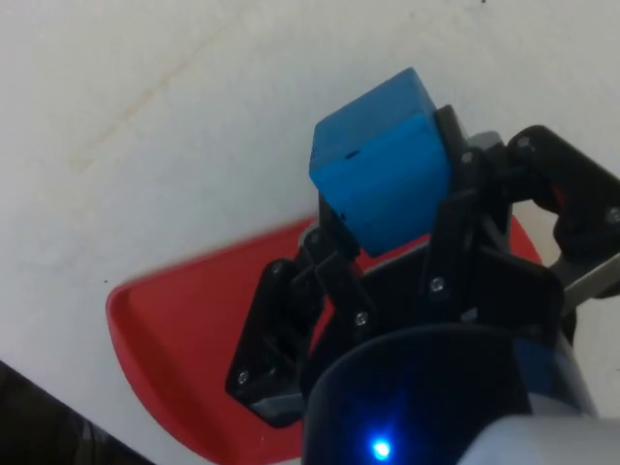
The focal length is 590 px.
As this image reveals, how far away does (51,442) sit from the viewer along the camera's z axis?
1.541 metres

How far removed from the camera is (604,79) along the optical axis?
41.7 centimetres

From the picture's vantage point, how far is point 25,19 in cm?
42.5

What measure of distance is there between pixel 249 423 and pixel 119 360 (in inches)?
6.03

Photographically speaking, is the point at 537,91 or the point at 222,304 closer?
the point at 537,91

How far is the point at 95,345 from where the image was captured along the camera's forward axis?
58.5 cm

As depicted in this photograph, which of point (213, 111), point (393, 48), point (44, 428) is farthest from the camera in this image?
point (44, 428)

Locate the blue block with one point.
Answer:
(383,176)

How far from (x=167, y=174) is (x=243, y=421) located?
0.284m

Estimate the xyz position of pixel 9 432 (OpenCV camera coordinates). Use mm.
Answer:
(-780, 488, 1531)

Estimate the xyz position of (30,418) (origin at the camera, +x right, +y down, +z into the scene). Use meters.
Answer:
(-0.714, 0.446, 1.508)

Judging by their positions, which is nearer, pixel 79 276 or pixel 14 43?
pixel 14 43

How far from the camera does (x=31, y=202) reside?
505 mm

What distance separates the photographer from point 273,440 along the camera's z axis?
630mm

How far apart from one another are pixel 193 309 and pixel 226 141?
6.76 inches

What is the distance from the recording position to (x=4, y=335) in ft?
1.928

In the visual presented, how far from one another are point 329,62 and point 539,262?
226mm

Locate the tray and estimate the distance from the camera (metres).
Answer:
(185, 334), 0.566 metres

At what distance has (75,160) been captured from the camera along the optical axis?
1.577ft
